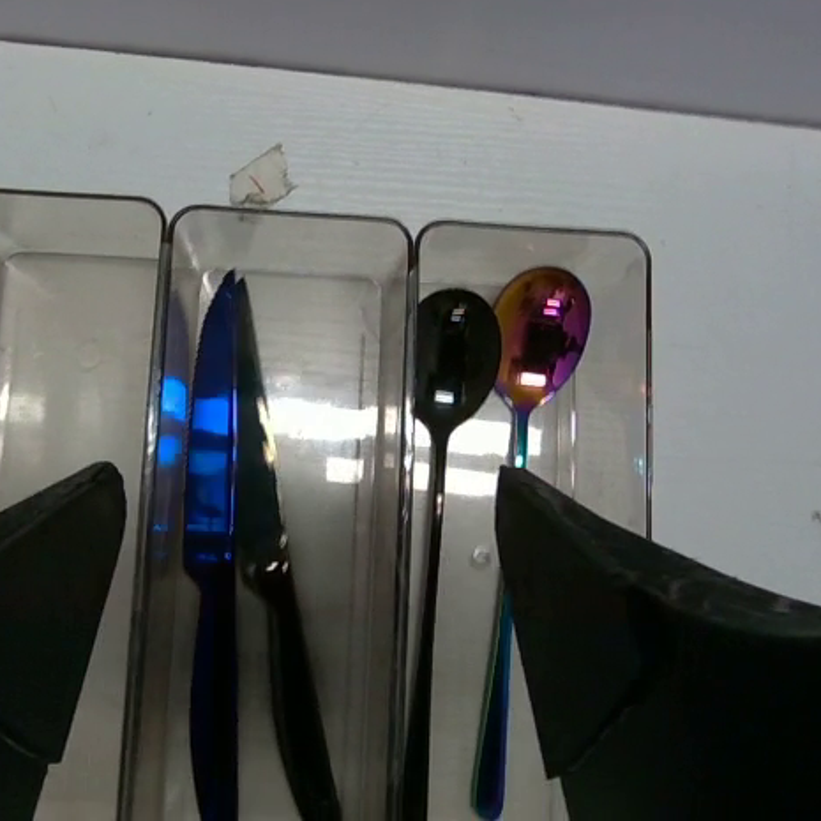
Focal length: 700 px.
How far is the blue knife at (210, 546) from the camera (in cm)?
26.2
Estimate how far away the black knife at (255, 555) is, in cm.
27.1
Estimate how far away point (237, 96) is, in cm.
28.7
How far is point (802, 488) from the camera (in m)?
0.280
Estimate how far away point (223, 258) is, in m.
0.265
